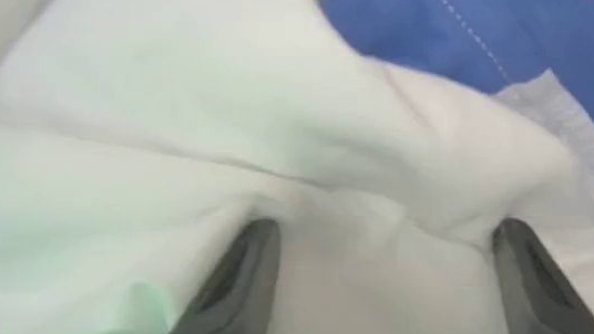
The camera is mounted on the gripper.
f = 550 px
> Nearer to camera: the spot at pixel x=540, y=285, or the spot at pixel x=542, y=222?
spot at pixel x=540, y=285
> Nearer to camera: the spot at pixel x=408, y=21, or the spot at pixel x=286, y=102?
spot at pixel x=286, y=102
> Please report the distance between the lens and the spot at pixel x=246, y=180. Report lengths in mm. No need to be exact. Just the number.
109
